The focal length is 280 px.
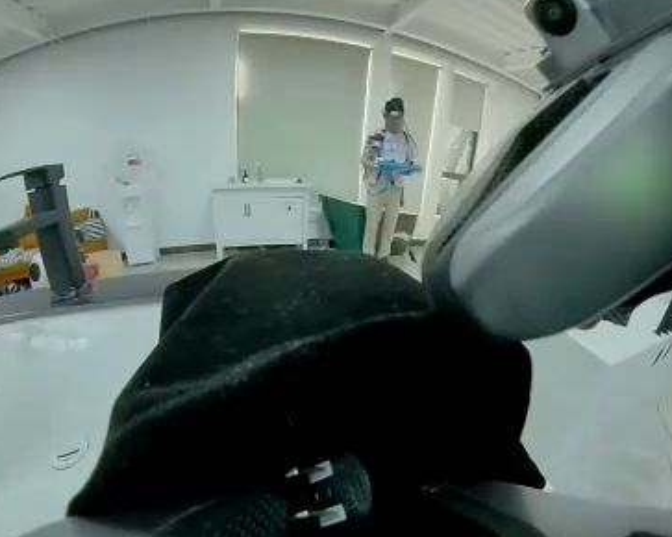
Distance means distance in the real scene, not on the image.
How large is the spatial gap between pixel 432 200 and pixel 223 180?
294.2cm

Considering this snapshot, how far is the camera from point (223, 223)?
2830mm

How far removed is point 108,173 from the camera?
8.753ft

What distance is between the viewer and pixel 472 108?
3.928m

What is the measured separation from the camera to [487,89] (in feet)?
12.571

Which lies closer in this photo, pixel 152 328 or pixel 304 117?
pixel 152 328

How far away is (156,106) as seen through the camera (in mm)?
2669

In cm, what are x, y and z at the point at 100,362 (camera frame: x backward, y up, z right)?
(-24.7, -9.2, -26.5)

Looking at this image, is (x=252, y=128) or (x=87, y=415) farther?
(x=252, y=128)

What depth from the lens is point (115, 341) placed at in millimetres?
261

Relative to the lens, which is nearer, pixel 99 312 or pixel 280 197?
pixel 99 312

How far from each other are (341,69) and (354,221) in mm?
1978

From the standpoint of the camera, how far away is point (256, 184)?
9.321 ft

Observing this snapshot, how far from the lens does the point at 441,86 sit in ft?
12.018

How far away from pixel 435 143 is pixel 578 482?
4.256m

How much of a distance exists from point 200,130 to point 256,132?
0.624 metres

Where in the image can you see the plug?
(317,487)

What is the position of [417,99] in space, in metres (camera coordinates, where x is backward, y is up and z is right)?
(-3.645, 2.370, 1.089)
